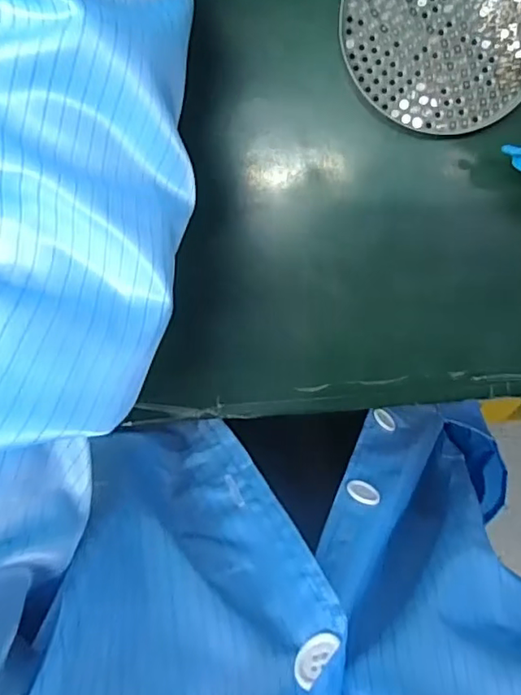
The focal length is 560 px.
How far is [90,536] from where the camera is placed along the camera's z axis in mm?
237

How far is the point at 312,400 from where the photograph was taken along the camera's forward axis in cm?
34.9

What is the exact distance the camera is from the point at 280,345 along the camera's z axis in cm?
34.4

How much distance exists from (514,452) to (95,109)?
3.837ft

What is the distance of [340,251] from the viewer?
32.7 cm

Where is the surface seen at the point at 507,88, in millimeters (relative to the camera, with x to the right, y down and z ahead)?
(138, -145, 279)

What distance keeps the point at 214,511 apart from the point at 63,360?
0.152 m

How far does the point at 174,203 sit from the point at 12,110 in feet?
0.208

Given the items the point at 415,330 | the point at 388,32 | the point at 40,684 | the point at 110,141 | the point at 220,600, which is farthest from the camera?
the point at 415,330

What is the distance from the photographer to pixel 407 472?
387 millimetres

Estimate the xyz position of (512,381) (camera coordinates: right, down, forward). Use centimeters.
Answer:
(15.5, 2.0, 33.3)

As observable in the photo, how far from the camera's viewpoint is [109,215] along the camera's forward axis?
0.199 m

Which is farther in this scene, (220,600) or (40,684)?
(220,600)

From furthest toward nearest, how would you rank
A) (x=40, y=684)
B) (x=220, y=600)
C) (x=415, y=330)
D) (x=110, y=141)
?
1. (x=415, y=330)
2. (x=220, y=600)
3. (x=110, y=141)
4. (x=40, y=684)

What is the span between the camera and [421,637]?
239 mm

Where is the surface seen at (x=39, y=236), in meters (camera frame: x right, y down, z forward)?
(-0.074, -0.040, 0.199)

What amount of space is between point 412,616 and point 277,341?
15.8 centimetres

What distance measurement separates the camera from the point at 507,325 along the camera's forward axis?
32.4 centimetres

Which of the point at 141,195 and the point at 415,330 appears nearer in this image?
the point at 141,195

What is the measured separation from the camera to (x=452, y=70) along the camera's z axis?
28.1 centimetres

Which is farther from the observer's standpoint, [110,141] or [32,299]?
[110,141]

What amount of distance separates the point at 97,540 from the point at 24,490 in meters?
0.058

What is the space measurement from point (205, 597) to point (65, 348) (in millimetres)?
122
